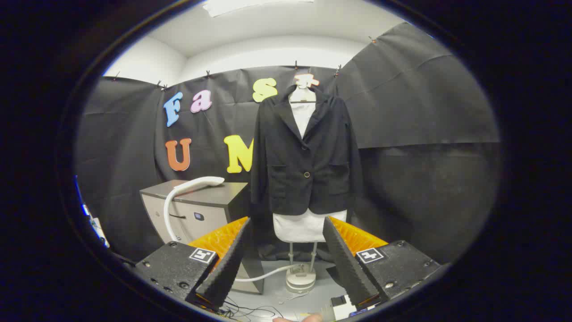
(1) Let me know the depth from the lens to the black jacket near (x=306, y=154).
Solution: 590 millimeters
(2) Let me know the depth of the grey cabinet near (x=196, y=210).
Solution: 414 millimeters
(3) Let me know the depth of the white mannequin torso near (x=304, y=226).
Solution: 595 millimeters
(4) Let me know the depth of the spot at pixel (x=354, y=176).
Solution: 593 millimeters
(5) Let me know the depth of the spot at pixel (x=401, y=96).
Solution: 421 millimeters
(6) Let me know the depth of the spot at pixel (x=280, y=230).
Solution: 606 millimeters
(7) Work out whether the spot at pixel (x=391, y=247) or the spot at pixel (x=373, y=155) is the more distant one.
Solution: the spot at pixel (x=373, y=155)
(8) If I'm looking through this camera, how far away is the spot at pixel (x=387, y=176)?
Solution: 634 millimeters
